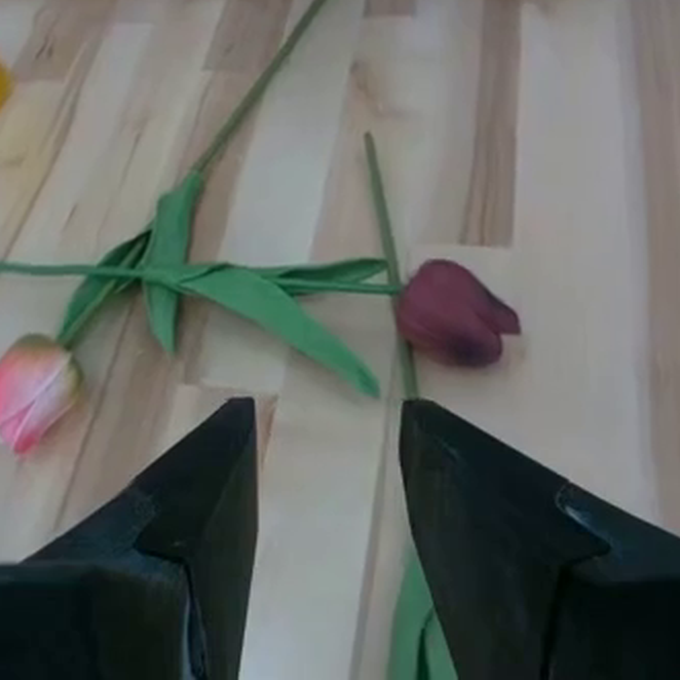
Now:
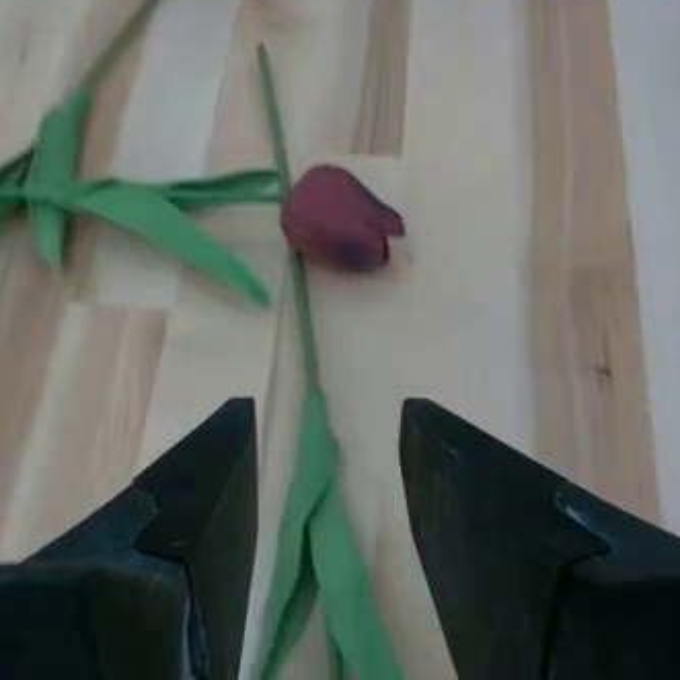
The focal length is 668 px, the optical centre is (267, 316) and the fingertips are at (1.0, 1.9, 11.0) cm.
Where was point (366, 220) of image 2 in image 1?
[480, 315]
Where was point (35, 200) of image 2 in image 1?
[150, 281]
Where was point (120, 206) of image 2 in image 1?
[230, 290]
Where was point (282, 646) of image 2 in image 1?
out of view
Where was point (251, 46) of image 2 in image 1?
[358, 134]
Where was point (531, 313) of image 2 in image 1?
[652, 417]
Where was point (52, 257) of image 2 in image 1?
[165, 339]
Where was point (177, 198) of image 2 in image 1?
[287, 284]
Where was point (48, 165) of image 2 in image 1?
[161, 247]
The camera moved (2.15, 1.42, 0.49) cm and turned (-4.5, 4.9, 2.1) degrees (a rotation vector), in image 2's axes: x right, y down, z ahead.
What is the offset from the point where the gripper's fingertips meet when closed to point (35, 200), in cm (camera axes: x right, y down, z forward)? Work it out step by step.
In image 1: (150, 281)
Lens distortion: small
Without the rotation = (150, 281) rotated by (4.5, -4.9, -2.1) degrees = (87, 232)
Disparity in x = 87 - 35 = 52 px
Pixels from centre = 87 - 267 = -180 px
Depth = (focal length * move right - pixels from centre * move ahead) / disparity = (668 * 2.15 - (-180) * 0.49) / 52 = (1436.2 - (-88.2)) / 52 = 1524.4 / 52 = 29.3 cm
Right of the camera = (x - centre x) * depth / focal length = (35 - 267) * 29.3 / 668 = -10.2 cm
Down from the camera = (y - centre y) * depth / focal length = (200 - 316) * 29.3 / 668 = -5.1 cm
Offset = (right, down, depth) - fingertips = (-10.2, -5.1, 29.3) - (1.0, 1.9, 11.0) = (-11.2, -7.0, 18.3) cm
Would the fingertips close on that exact spot? no
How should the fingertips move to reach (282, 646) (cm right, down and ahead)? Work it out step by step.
In image 1: out of view, so can't triangulate
Estimated depth ~ 21.2 cm
Right of the camera = (x - centre x) * depth / focal length = (282 - 267) * 21.2 / 668 = 0.5 cm
Down from the camera = (y - centre y) * depth / focal length = (646 - 316) * 21.2 / 668 = 10.5 cm
Offset = (right, down, depth) - fingertips = (0.5, 10.5, 21.2) - (1.0, 1.9, 11.0) = (-0.5, 8.6, 10.2) cm
Would the fingertips close on that exact spot? no
